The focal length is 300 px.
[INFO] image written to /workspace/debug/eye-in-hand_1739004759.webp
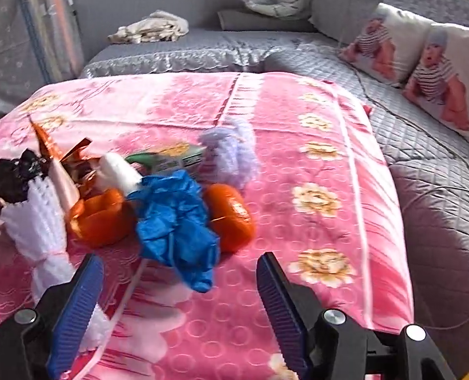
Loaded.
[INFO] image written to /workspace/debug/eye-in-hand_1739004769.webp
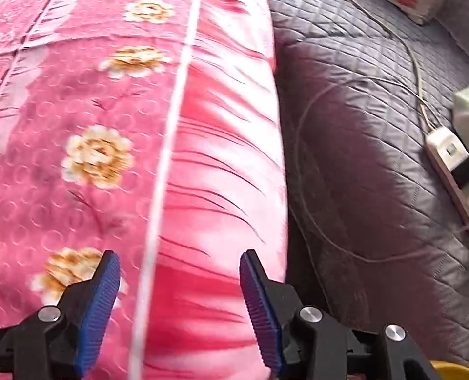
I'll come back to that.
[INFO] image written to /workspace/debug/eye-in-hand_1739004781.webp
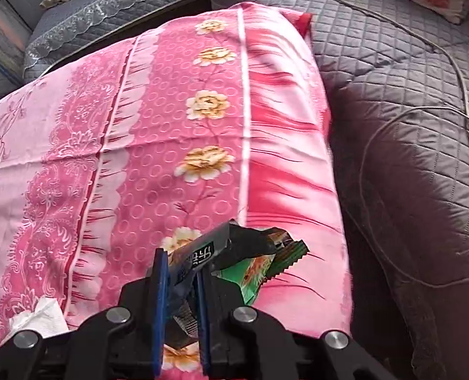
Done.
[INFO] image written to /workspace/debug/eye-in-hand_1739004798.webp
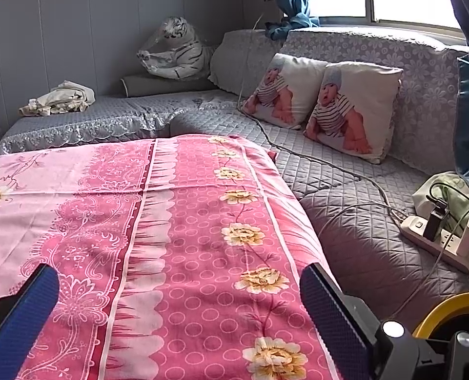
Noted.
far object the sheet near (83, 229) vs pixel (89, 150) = pixel (89, 150)
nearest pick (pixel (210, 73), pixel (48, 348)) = pixel (48, 348)
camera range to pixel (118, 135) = 1428mm
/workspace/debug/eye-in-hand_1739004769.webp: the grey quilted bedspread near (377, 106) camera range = 399mm
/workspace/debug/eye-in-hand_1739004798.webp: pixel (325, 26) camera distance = 1748mm
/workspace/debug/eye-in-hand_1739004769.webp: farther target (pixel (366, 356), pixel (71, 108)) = pixel (71, 108)
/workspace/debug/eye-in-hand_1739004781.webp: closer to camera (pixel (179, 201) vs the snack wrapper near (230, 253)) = the snack wrapper near (230, 253)
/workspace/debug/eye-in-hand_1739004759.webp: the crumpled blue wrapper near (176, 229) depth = 210mm
